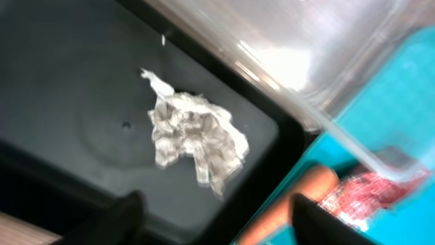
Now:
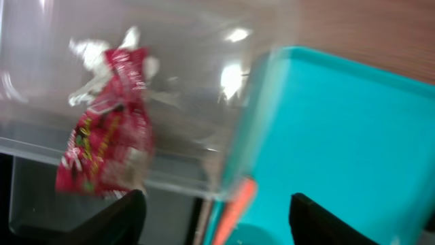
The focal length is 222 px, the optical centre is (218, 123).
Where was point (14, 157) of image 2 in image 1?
out of view
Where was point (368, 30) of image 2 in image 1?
out of view
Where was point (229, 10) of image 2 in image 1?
out of view
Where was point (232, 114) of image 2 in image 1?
[351, 86]
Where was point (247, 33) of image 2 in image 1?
out of view
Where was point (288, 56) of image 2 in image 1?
out of view
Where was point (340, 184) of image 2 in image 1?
[407, 218]
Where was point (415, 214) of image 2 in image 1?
out of view
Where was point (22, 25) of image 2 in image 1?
out of view
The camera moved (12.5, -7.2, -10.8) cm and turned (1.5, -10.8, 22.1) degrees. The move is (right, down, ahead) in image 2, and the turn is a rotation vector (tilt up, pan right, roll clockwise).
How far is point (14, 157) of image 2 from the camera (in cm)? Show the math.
Same point in image 1: out of view, so can't triangulate
Depth by eye: about 29.5 cm
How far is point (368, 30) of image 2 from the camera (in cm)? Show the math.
Same point in image 1: out of view, so can't triangulate
Depth by eye: about 28.7 cm
